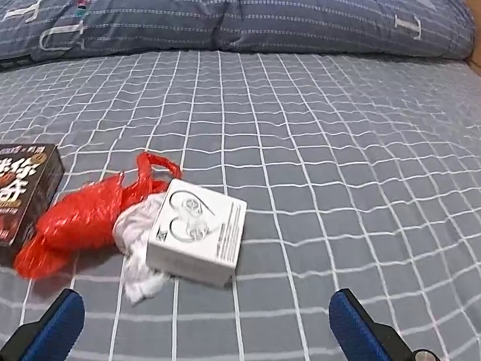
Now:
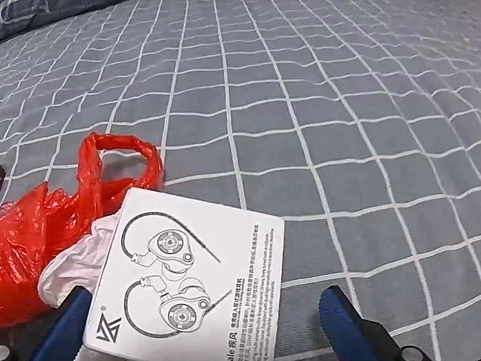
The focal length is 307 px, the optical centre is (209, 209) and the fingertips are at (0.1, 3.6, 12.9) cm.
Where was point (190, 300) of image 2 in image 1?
[200, 228]
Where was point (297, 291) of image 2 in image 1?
[252, 245]
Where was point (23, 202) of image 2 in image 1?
[106, 181]
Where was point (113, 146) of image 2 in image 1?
[154, 162]
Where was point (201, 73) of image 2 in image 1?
[207, 124]
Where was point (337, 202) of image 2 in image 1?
[281, 206]
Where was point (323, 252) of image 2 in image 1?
[269, 229]
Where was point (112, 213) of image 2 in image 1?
[158, 192]
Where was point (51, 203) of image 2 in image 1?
[122, 184]
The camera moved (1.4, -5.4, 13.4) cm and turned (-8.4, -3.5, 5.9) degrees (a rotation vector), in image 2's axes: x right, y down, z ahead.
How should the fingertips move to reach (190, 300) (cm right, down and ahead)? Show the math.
Same point in image 1: (200, 228)
Lens distortion: small
With the camera's turn undone = (200, 228) rotated by (8.4, 3.5, -5.9) degrees = (218, 183)
Parallax in y = 183 - 300 = -117 px
Pixels from centre = 183 - 209 = -26 px
Depth = (focal length × move down - pixels from centre × move ahead) / parallax = (307 × (-5.4) - (-26) × 13.4) / (-117) = (-1657.8 - (-348.4)) / (-117) = -1309.4 / (-117) = 11.2 cm
Right of the camera = (x - centre x) × depth / focal length = (190 - 209) × 11.2 / 307 = -0.7 cm
Down from the camera = (y - centre y) × depth / focal length = (300 - 209) × 11.2 / 307 = 3.3 cm
Offset = (right, down, depth) - fingertips = (-0.7, 3.3, 11.2) - (0.1, 3.6, 12.9) = (-0.8, -0.3, -1.7) cm
Is that point where the fingertips would close? yes
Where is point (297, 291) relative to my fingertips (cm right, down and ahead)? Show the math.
Same point in image 1: (252, 245)
Lens distortion: small
With the camera's turn undone = (252, 245) rotated by (8.4, 3.5, -5.9) degrees = (272, 194)
Parallax in y = 194 - 291 = -97 px
Pixels from centre = 194 - 209 = -15 px
Depth = (focal length × move down - pixels from centre × move ahead) / parallax = (307 × (-5.4) - (-15) × 13.4) / (-97) = (-1657.8 - (-201)) / (-97) = -1456.8 / (-97) = 15.0 cm
Right of the camera ≈ 4.6 cm
Down from the camera ≈ 4.3 cm
Offset = (right, down, depth) - fingertips = (4.6, 4.3, 15.0) - (0.1, 3.6, 12.9) = (4.5, 0.7, 2.1) cm
Is that point where the fingertips would close? no
